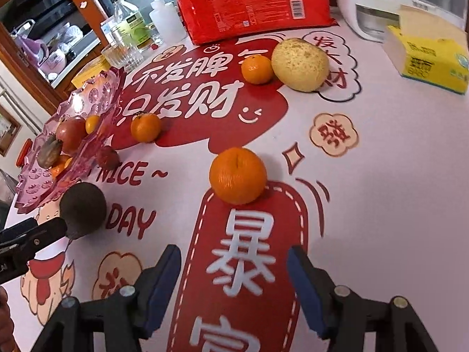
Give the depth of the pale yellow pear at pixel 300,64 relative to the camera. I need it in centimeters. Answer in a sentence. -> From the lens, the pale yellow pear at pixel 300,64 is about 18.4 centimeters away.
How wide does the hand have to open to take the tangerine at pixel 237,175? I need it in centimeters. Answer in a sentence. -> The tangerine at pixel 237,175 measures 4.4 centimeters across.
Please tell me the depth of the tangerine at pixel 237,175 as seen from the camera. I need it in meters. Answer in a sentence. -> Relative to the camera, the tangerine at pixel 237,175 sits at a depth of 0.156 meters.
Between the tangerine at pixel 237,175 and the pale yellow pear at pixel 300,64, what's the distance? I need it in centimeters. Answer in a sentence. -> The straight-line distance between the tangerine at pixel 237,175 and the pale yellow pear at pixel 300,64 is 13.9 centimeters.
